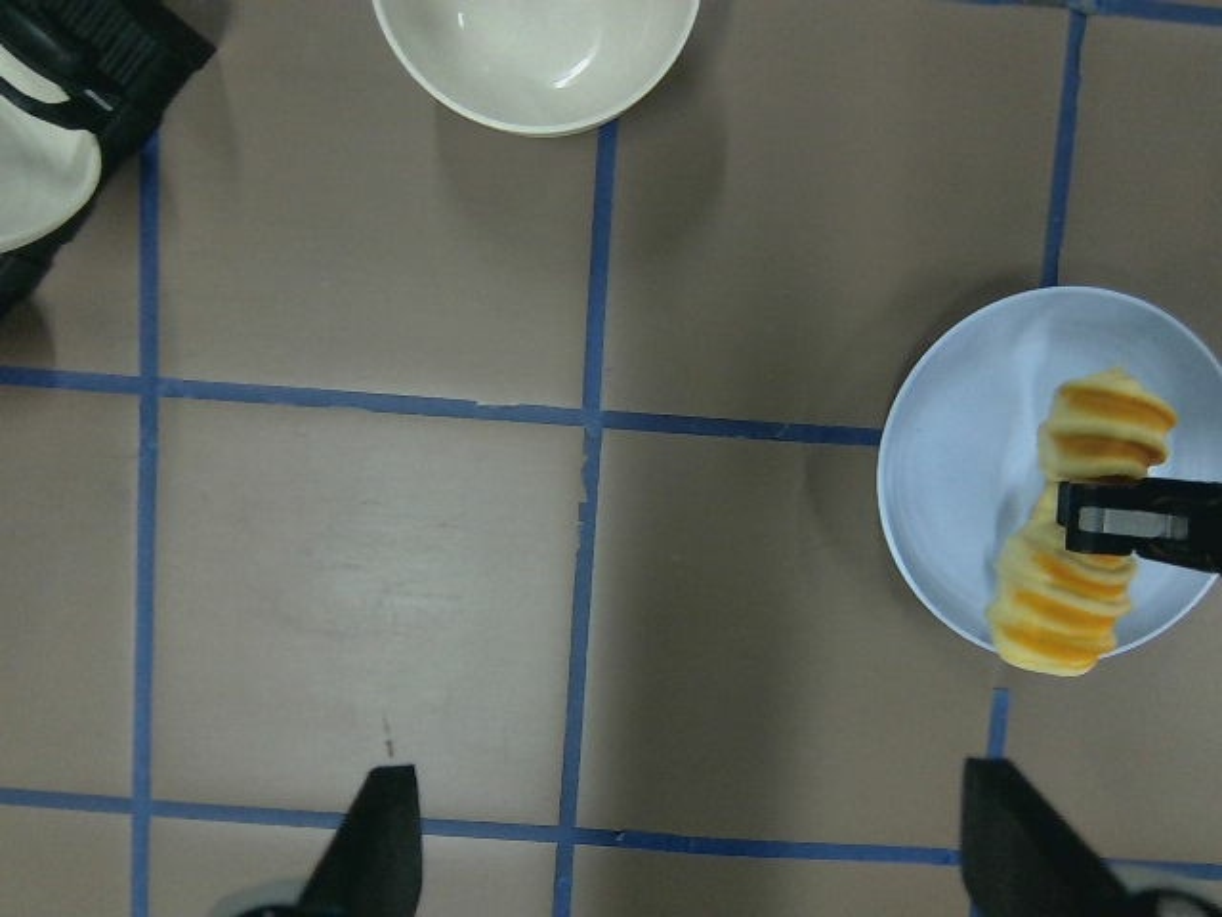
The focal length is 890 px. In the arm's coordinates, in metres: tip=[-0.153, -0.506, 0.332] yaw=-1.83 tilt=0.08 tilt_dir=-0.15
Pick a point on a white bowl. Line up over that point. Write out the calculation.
White bowl: at (537, 67)
Spot straight below the gripper: (648, 544)
Offset right in the image ≈ -0.054 m
Offset up in the image ≈ 0.250 m
Image right, in the arm's axes = (cos(yaw), sin(yaw)) = (cos(-1.83), sin(-1.83)) = (-0.256, -0.967)
Image up, in the arm's axes = (-sin(yaw), cos(yaw)) = (0.967, -0.256)
Move = offset right * image right + offset up * image up = -0.054 * (-0.256, -0.967) + 0.250 * (0.967, -0.256) = (0.256, -0.012) m
New position = tip + move = (-0.153, -0.506) + (0.256, -0.012) = (0.103, -0.518) m
Length of the move = sqrt(0.256^2 + (-0.012)^2) = 0.256 m
Already lined up (within 0.02 m)? 0.256 >= 0.02, so no
